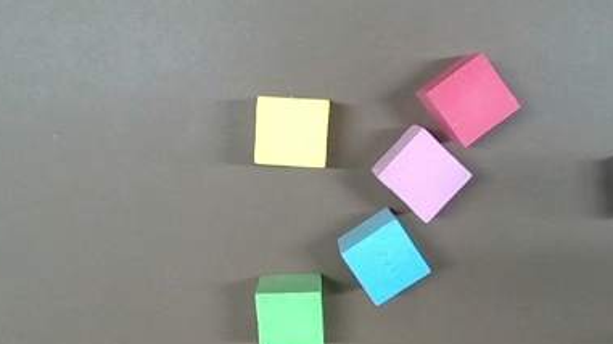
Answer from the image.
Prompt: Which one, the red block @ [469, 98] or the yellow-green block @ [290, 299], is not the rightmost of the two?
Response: the yellow-green block

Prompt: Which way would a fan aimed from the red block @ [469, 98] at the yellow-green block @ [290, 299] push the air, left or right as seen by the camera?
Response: left

